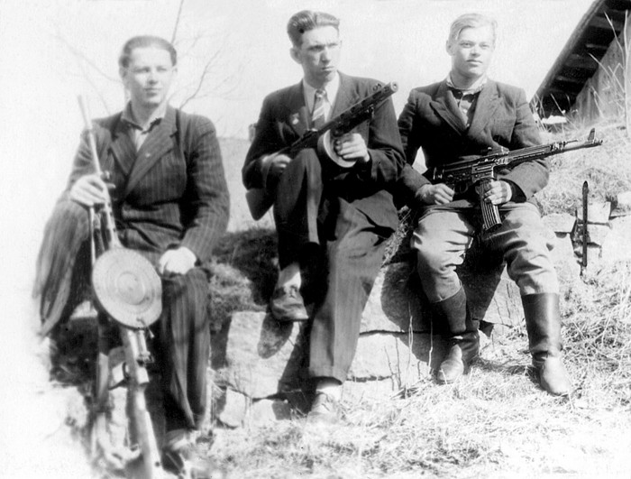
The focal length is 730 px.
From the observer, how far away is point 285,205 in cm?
403

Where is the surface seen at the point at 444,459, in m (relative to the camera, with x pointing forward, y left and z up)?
(3.47, -0.62, -1.05)

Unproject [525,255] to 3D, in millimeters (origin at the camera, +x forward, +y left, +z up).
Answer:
(4090, -1184, -91)

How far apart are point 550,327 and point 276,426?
5.15 ft

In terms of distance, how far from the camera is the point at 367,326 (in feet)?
13.9

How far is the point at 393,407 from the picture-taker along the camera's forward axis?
3938 mm

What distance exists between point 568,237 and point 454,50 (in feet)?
4.76

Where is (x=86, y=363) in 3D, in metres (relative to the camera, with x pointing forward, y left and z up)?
(3.56, 1.12, -0.61)

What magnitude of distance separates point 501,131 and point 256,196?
1605 mm

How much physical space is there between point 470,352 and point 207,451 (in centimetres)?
162

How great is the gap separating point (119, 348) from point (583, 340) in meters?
2.64

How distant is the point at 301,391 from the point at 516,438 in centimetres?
115

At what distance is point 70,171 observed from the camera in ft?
11.9

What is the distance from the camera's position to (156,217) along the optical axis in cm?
371

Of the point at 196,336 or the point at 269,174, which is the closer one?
the point at 196,336

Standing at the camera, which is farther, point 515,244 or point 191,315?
point 515,244

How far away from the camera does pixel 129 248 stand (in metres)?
3.54

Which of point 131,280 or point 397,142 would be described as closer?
point 131,280

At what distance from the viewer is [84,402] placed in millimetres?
3490

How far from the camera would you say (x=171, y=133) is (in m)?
3.72

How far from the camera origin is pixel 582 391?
394cm
